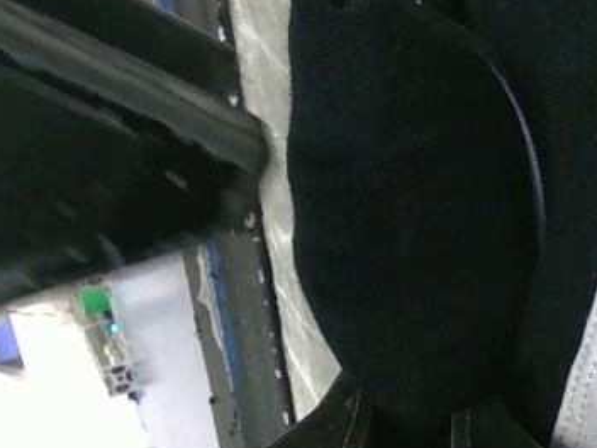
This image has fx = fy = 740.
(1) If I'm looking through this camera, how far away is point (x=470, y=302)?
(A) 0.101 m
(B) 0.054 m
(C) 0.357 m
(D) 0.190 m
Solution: (A)
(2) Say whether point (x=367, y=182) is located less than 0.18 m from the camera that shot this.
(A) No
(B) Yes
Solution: (B)
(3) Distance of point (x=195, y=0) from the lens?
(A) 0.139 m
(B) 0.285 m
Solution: (B)
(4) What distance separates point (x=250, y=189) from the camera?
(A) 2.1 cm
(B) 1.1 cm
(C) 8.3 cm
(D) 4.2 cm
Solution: (C)
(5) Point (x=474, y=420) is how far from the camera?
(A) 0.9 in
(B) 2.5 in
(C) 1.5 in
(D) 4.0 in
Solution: (D)
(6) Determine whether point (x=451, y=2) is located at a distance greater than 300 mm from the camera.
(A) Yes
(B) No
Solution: (B)
